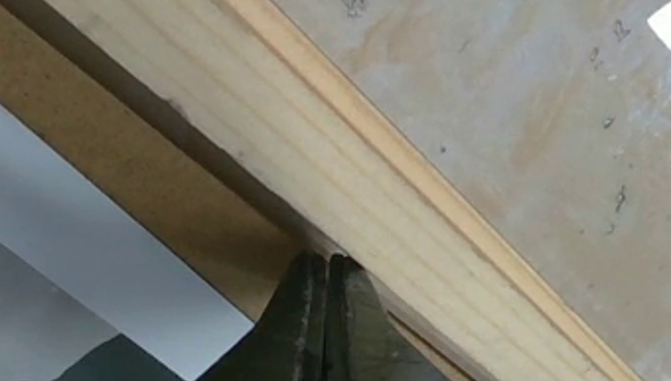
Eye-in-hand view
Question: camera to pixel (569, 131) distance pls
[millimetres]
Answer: 167 mm

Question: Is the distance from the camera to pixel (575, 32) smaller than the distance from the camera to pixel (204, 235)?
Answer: No

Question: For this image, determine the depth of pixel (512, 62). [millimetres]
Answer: 154 mm

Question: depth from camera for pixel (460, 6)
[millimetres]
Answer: 145 mm

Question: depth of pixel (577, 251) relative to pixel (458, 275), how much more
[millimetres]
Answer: 32 mm

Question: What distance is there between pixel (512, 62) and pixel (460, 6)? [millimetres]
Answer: 16 mm

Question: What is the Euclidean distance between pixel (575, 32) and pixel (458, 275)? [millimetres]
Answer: 50 mm

